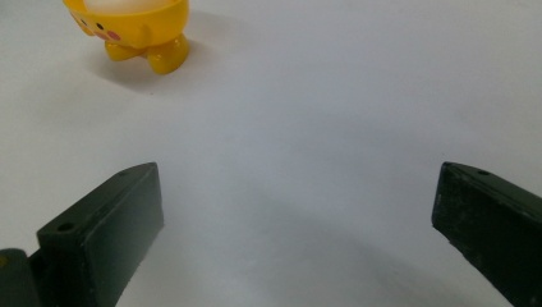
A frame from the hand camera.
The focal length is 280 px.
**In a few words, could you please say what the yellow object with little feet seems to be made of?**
Smooth, shiny plastic

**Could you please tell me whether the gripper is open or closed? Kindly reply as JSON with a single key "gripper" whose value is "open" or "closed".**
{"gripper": "open"}

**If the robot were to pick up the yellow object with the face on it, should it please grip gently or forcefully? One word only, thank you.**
Gently

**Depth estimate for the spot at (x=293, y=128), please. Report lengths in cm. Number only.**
18.6

